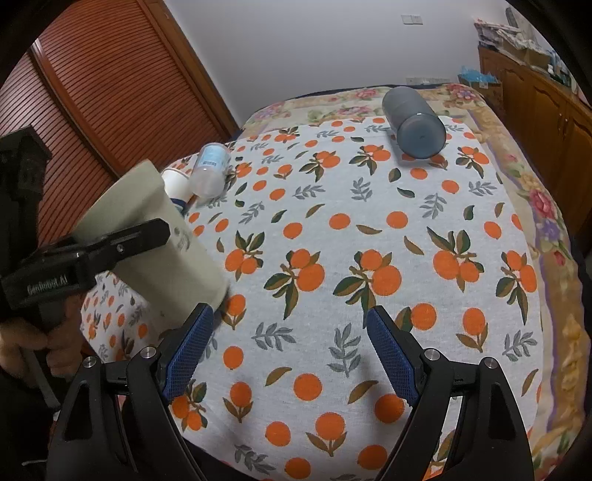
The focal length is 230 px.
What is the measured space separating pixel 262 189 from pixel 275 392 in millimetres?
237

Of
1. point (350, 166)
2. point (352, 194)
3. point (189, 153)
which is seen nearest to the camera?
point (352, 194)

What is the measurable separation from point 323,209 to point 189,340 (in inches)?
7.39

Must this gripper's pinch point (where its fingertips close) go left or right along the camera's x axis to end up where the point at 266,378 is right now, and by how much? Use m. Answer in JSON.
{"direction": "left", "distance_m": 0.019}

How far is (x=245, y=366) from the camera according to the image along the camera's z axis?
0.17 m

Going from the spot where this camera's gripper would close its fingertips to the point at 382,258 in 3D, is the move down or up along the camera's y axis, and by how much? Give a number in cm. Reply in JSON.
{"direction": "up", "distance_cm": 2.6}

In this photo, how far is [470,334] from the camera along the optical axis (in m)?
0.12

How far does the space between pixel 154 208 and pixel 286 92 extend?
2.22 meters

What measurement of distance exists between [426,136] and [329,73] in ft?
6.48

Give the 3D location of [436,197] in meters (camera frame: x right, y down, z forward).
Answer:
(0.148, -0.049, 0.193)

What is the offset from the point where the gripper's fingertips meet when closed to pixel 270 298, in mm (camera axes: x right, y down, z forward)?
(-19, 10, 67)

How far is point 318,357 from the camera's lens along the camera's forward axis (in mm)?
152

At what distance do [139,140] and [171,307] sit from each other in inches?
38.67

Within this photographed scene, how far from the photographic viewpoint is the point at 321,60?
1.48 m

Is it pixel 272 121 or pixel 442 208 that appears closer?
pixel 442 208

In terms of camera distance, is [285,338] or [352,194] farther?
[352,194]

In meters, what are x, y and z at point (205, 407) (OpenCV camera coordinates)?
(-0.073, 0.140, 0.151)

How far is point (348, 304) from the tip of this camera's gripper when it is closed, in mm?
60

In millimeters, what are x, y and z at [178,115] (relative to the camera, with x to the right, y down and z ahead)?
(-586, -683, 950)

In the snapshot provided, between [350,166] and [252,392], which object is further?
[350,166]

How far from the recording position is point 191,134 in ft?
3.43

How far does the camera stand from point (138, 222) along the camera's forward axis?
0.407 ft

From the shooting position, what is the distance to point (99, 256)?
8.9 cm

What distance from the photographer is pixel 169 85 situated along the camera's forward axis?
853mm

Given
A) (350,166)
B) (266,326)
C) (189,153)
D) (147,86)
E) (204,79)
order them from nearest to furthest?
(266,326)
(350,166)
(147,86)
(189,153)
(204,79)

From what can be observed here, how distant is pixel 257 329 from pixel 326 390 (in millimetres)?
77

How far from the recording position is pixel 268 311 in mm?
189
